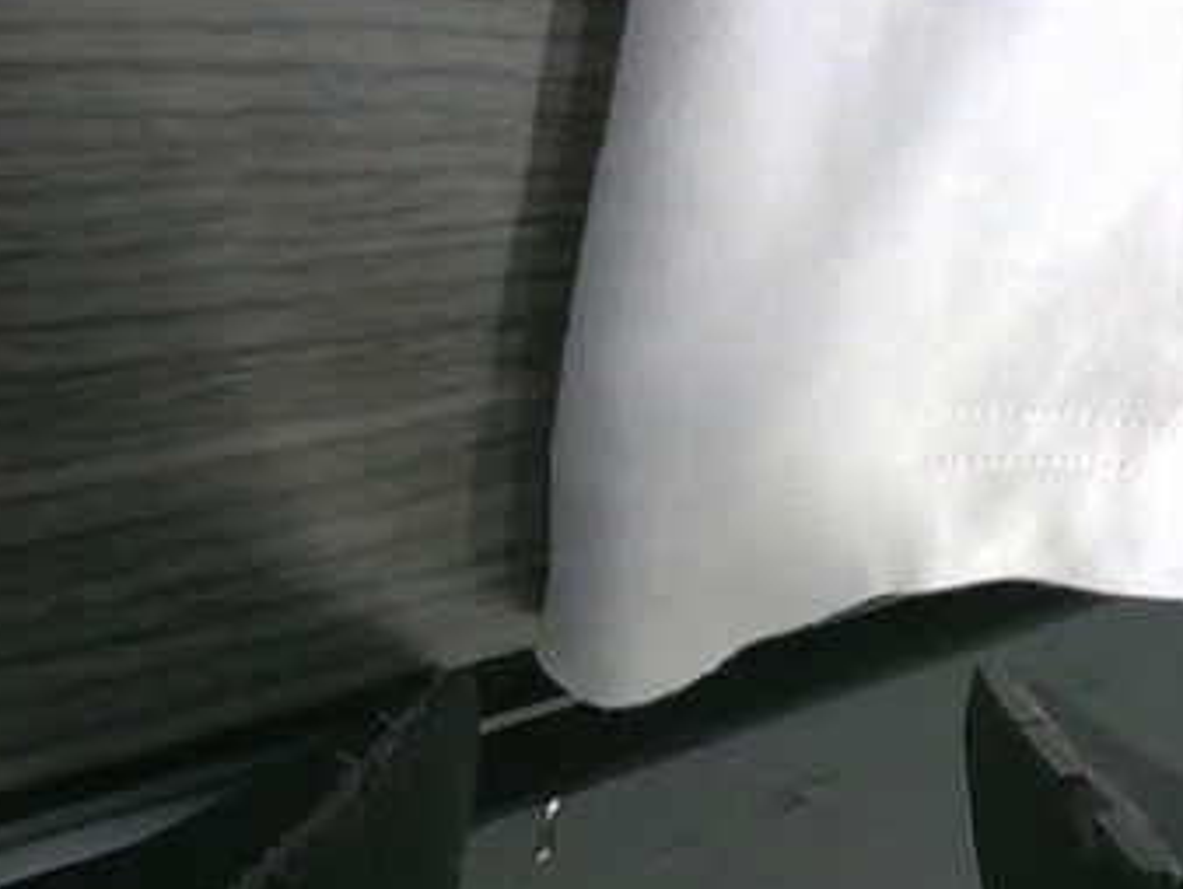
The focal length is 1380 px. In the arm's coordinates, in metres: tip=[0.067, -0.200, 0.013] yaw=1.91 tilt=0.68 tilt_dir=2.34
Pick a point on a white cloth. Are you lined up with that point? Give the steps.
White cloth: at (1170, 82)
Spot straight below the gripper: (694, 654)
Offset right in the image ≈ 0.050 m
Offset up in the image ≈ 0.058 m
Image right, in the arm's axes = (cos(yaw), sin(yaw)) = (cos(1.91), sin(1.91)) = (-0.333, 0.943)
Image up, in the arm's axes = (-sin(yaw), cos(yaw)) = (-0.943, -0.333)
Move = offset right × image right + offset up × image up = 0.050 × (-0.333, 0.943) + 0.058 × (-0.943, -0.333) = (-0.071, 0.028) m
Goal = tip + move = (0.067, -0.200) + (-0.071, 0.028) = (-0.004, -0.172) m
Length of the move = √((-0.071)² + 0.028²) = 0.076 m
Lined up (within 0.02 m)? 0.076 ≥ 0.02, so no
